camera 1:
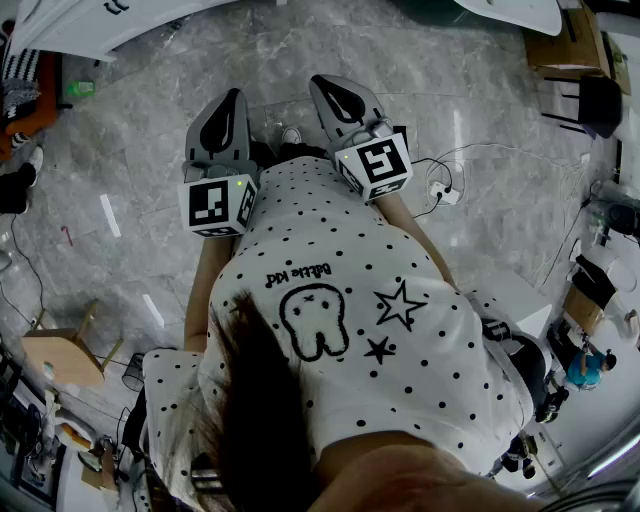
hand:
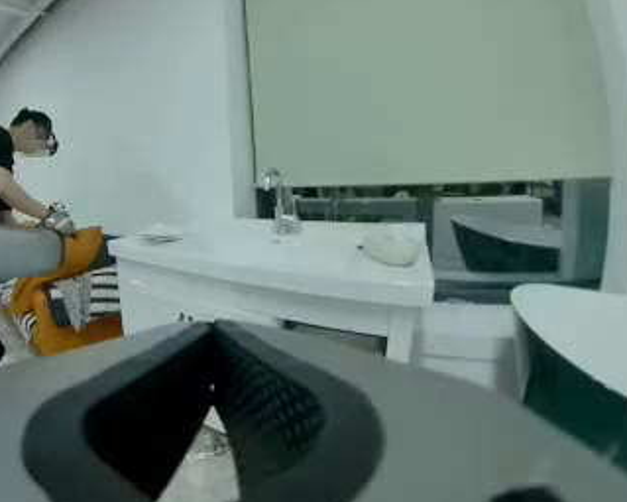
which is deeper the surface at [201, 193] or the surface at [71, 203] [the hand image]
surface at [71, 203]
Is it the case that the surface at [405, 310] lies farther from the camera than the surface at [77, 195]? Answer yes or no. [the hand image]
No.
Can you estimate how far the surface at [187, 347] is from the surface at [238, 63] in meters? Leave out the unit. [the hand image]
1.46
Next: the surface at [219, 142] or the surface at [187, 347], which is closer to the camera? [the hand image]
surface at [187, 347]
